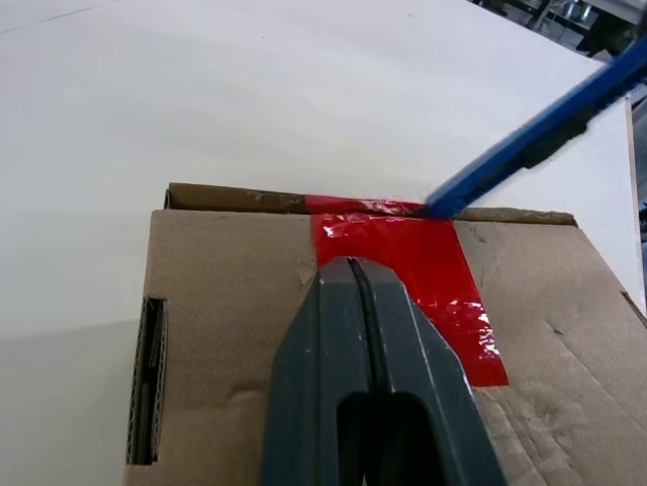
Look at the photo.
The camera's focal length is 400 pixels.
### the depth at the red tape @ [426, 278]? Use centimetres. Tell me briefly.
About 11.2 centimeters from the camera.

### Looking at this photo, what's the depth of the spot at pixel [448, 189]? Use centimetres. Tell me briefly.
Roughly 13.0 centimeters.

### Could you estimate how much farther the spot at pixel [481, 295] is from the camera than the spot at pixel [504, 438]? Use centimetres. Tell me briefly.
2.5 centimeters farther.

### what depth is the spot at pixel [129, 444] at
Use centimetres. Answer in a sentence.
It's 7.4 centimeters away.

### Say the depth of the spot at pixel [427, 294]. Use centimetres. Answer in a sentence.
The spot at pixel [427, 294] sits about 10.9 centimeters away.

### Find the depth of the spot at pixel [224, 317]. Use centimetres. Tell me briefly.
Roughly 9.3 centimeters.

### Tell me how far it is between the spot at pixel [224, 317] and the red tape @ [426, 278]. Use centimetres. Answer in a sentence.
I get 5.6 centimeters.

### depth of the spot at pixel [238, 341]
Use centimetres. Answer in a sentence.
It's 9.0 centimeters away.

